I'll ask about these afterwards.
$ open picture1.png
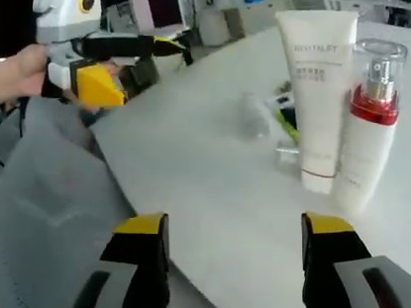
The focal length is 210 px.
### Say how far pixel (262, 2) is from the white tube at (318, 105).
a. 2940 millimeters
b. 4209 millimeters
a

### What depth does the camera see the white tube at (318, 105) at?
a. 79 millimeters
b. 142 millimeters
b

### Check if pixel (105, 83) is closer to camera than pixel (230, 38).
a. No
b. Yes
b

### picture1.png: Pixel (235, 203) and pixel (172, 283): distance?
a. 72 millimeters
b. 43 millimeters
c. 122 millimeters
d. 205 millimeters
c

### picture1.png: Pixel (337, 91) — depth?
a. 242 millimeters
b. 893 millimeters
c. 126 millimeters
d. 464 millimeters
c

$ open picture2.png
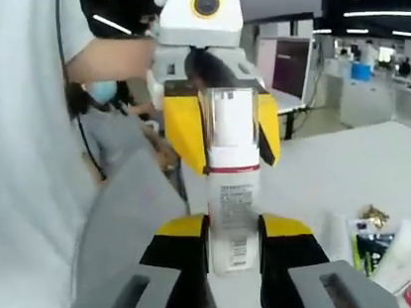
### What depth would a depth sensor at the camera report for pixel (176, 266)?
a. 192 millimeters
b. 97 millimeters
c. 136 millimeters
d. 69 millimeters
d

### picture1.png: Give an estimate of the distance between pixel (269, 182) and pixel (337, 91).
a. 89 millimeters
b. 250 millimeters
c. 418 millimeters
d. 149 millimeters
d

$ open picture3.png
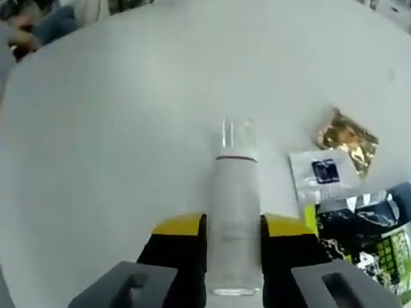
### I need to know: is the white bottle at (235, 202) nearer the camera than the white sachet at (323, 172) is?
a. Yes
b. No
a

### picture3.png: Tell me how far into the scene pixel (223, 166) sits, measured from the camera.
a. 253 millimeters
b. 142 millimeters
b

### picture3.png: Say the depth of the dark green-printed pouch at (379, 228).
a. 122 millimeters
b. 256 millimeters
a

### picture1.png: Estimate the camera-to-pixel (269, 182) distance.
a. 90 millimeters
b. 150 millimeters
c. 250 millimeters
c

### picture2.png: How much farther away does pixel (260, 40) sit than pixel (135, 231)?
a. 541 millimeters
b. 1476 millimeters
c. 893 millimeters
a

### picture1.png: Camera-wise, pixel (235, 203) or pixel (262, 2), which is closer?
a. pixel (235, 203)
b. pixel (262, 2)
a

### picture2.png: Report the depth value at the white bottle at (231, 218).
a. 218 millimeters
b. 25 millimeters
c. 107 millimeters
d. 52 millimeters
c

